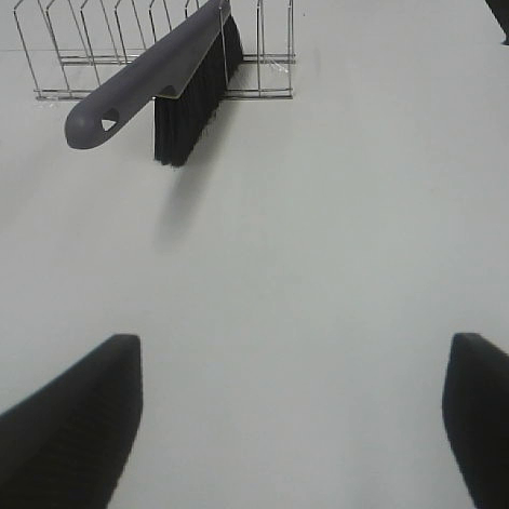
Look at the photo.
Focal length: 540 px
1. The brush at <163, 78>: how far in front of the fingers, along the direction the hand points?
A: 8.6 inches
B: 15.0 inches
B
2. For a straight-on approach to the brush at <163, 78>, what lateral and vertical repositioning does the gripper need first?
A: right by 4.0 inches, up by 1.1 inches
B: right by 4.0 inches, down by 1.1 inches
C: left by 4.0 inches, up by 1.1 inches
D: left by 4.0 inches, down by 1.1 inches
C
